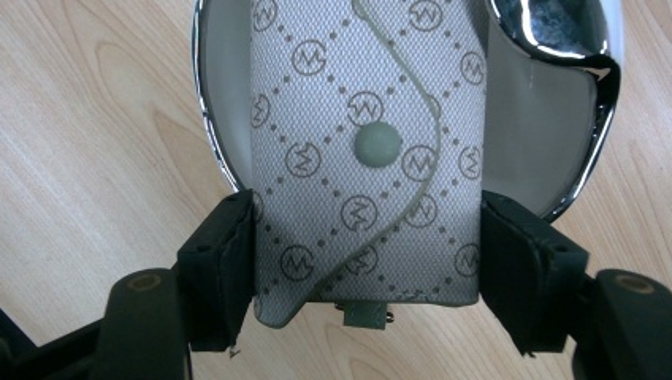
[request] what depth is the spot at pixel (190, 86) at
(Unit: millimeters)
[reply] 182 mm
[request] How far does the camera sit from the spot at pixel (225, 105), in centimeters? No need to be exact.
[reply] 12 cm
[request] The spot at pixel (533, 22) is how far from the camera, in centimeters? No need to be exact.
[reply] 8 cm
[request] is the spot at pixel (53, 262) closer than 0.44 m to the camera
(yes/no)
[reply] yes
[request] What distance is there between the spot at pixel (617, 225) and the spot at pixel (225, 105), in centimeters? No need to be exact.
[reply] 25 cm
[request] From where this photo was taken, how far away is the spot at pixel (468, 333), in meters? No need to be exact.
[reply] 0.22 m
